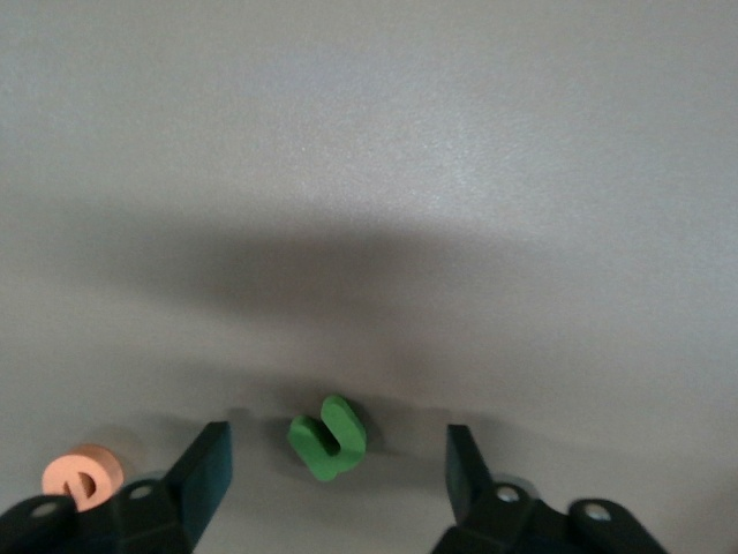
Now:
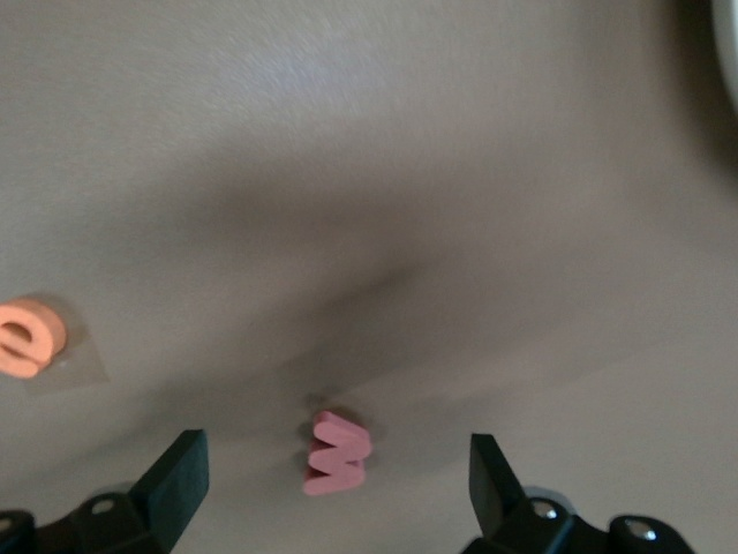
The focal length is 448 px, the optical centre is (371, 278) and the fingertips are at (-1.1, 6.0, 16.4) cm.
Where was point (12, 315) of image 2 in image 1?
[79, 465]
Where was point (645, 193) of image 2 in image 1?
out of view
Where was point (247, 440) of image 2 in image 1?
out of view
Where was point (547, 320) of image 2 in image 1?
out of view
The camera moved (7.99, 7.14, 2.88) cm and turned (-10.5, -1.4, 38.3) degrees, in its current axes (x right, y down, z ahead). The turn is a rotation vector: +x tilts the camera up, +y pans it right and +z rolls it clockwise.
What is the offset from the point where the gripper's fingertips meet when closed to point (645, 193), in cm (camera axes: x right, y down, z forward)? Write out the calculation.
Same point in image 1: out of view, so can't triangulate
Depth by eye ≈ 16.5 cm
Right of the camera = (x - centre x) * depth / focal length = (645 - 371) * 16.5 / 448 = 10.1 cm
Down from the camera = (y - centre y) * depth / focal length = (193 - 278) * 16.5 / 448 = -3.1 cm
Offset = (right, down, depth) - fingertips = (10.1, -3.1, 16.5) - (-1.1, 6.0, 16.4) = (11.2, -9.1, 0.1) cm
Would closing now pinch that exact spot? no
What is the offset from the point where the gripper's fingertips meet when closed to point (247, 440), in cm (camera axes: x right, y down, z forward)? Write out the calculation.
Same point in image 1: out of view, so can't triangulate
Depth by eye ≈ 18.0 cm
Right of the camera = (x - centre x) * depth / focal length = (247 - 371) * 18.0 / 448 = -5.0 cm
Down from the camera = (y - centre y) * depth / focal length = (440 - 278) * 18.0 / 448 = 6.5 cm
Offset = (right, down, depth) - fingertips = (-5.0, 6.5, 18.0) - (-1.1, 6.0, 16.4) = (-3.9, 0.5, 1.6) cm
Would closing now pinch that exact spot? no
